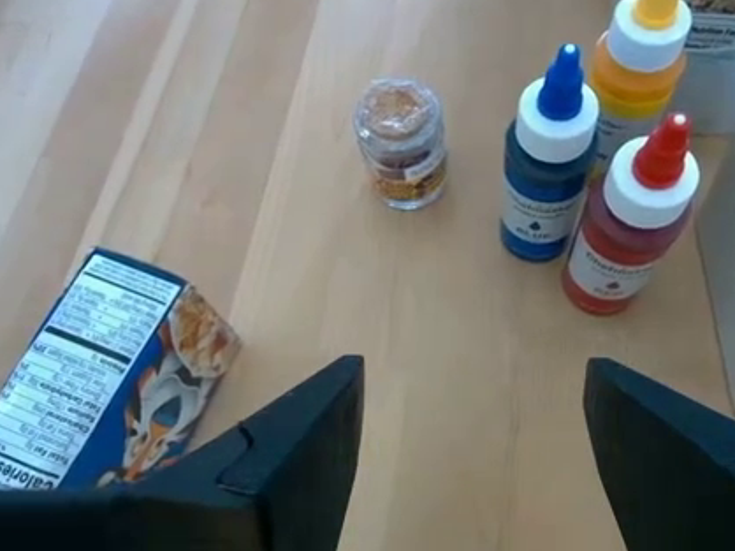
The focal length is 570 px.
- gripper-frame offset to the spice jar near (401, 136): left by 1.9 centimetres; up by 3.1 centimetres; forward by 15.4 centimetres
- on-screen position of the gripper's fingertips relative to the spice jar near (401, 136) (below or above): below
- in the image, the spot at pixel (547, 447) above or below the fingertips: below
